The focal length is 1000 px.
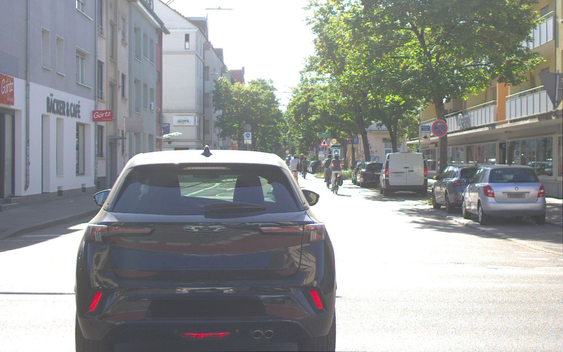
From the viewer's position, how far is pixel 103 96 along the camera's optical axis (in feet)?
139

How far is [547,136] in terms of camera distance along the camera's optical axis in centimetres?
4178

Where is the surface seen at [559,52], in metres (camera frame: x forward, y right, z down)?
(43.72, 12.18, -5.21)

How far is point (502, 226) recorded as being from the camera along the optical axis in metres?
24.7

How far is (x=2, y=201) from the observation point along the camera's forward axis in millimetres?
27558

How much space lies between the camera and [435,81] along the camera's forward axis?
34.9m

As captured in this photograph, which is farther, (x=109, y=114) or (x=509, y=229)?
(x=109, y=114)

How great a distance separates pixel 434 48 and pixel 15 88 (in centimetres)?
1465

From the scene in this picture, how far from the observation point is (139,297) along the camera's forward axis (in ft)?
21.1

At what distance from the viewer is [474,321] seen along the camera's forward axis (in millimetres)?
9152

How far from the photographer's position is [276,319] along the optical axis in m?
6.51

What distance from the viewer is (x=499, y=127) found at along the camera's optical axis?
4608cm

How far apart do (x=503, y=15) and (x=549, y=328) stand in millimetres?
25580

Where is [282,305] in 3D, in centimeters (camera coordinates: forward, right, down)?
(637, 2, 84)

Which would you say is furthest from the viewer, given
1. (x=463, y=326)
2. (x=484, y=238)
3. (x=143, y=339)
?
(x=484, y=238)

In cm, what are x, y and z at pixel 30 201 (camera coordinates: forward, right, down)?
(3042, -755, 88)

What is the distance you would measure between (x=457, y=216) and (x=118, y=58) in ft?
73.5

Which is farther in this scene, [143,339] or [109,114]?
[109,114]

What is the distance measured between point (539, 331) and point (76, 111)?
30.1 metres

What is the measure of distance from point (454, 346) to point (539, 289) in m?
3.99

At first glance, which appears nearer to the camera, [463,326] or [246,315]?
[246,315]

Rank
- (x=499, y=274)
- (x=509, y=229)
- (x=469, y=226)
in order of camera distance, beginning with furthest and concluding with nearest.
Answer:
(x=469, y=226) → (x=509, y=229) → (x=499, y=274)

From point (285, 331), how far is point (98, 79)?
36357 millimetres
